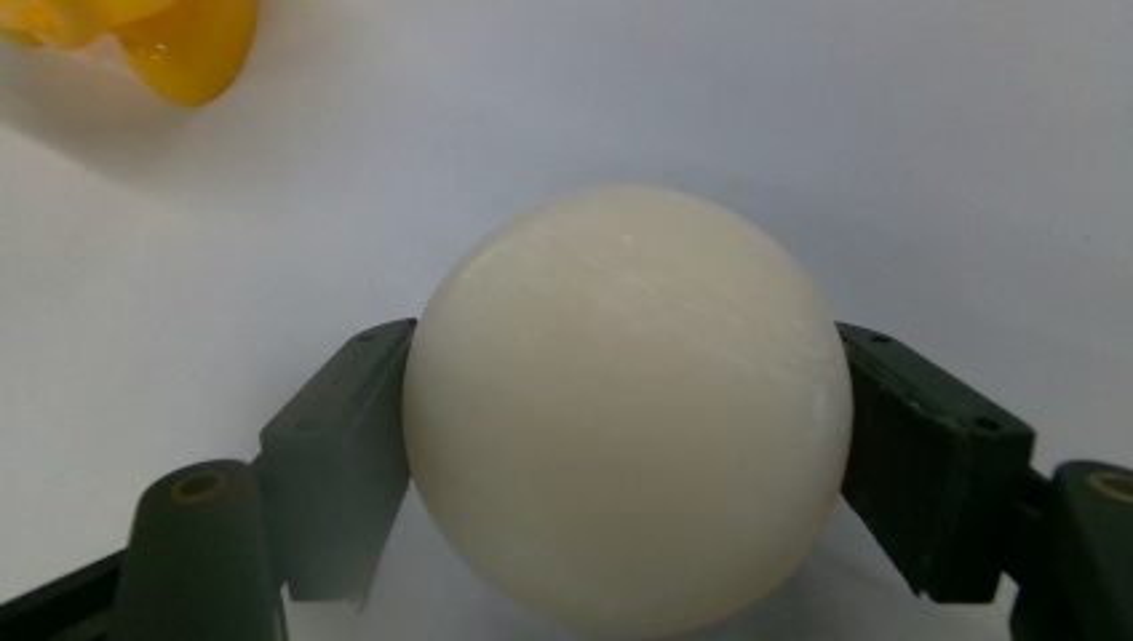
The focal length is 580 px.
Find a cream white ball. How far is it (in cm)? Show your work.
Position in the image: (626, 377)
Edges: (426, 307), (830, 509)
Apparent size = √((830 - 426)² + (509 - 307)²) = 452 px
Actual size ≈ 6.3 cm
Depth = focal length · actual size / apparent size = 580 · 6.3 / 452 = 8.1 cm
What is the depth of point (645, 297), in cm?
7.6
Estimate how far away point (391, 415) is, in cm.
8.3
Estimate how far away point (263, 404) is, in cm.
14.2
